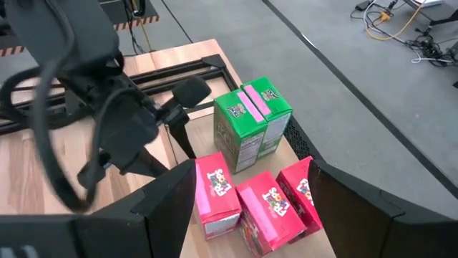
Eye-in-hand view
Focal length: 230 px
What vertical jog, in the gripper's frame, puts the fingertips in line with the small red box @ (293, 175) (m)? down: 0.081 m
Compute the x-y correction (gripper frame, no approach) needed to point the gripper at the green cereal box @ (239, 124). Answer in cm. left: 0.2 cm; down: 3.9 cm
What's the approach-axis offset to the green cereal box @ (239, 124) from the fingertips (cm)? ~17.8 cm
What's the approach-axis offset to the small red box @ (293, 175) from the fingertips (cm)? ~12.6 cm
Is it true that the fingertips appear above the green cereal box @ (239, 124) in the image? no
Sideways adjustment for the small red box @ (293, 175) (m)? right: 0.057 m
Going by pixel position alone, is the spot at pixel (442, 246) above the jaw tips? no
